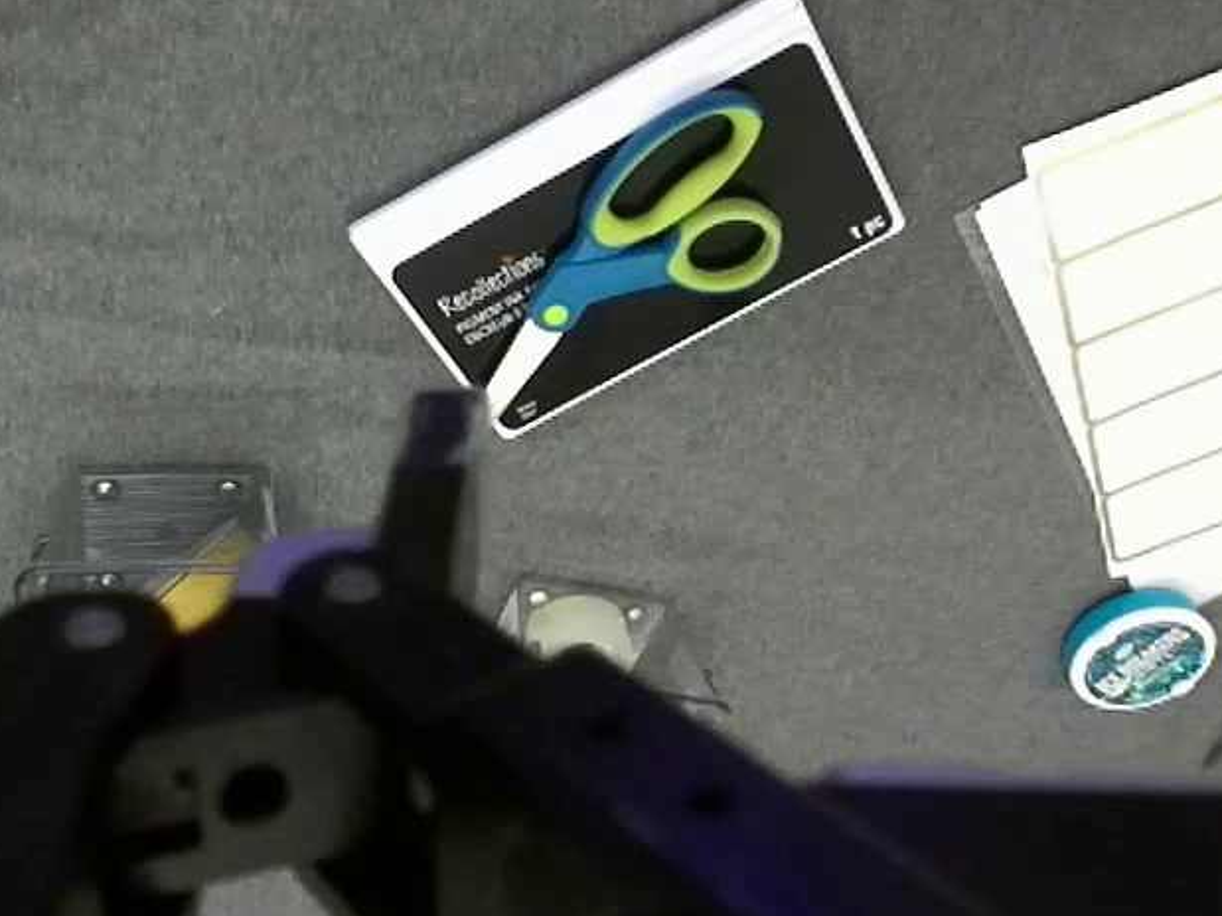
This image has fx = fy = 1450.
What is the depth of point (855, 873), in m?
0.08
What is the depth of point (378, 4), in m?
0.54
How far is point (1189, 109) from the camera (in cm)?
61.5
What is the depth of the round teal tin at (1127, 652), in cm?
79.1
